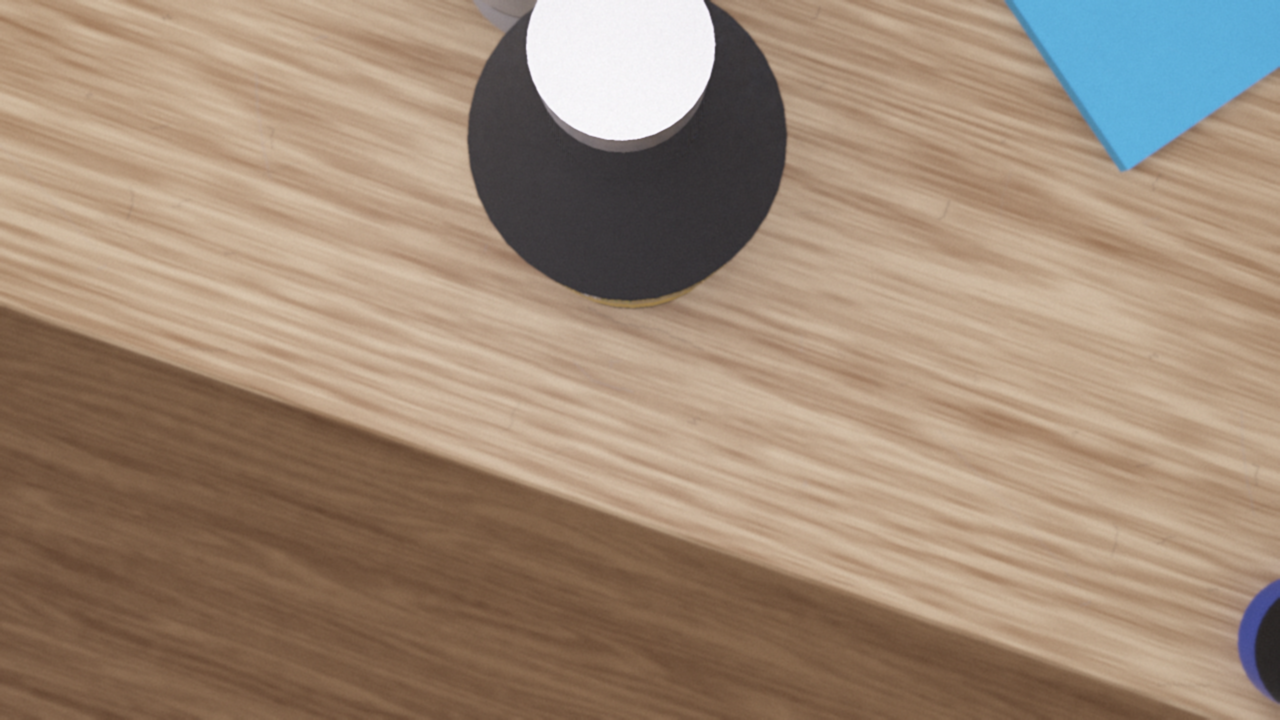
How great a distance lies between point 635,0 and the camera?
0.239 meters

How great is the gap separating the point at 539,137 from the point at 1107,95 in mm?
293

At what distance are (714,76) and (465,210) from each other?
241 mm

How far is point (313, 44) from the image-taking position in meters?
0.539

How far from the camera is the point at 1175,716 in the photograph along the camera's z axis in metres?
1.464

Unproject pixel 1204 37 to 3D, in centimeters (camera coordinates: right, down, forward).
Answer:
(20.0, -11.4, 53.0)

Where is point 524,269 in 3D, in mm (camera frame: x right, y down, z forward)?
(-42, -33, 541)

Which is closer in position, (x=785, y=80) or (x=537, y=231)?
(x=537, y=231)

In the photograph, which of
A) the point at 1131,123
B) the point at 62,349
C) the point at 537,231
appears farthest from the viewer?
the point at 62,349

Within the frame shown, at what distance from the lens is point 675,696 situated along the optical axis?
1.464 metres

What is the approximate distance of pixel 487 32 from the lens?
539 millimetres

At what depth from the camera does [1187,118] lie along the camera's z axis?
20.89 inches

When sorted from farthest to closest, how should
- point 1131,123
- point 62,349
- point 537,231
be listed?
point 62,349 → point 1131,123 → point 537,231

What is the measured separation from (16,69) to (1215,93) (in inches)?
16.90

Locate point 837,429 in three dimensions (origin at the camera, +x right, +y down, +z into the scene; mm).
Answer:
(72, 25, 542)

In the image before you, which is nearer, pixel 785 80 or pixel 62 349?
pixel 785 80

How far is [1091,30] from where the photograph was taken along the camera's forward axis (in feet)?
1.739

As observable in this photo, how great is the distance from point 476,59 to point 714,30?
0.730 feet

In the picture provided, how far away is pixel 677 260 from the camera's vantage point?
0.341 m

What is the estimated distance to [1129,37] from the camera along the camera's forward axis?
53.0cm

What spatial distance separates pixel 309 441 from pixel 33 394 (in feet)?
0.895

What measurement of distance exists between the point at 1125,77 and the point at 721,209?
26.0cm

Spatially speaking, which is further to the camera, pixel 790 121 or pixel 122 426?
pixel 122 426
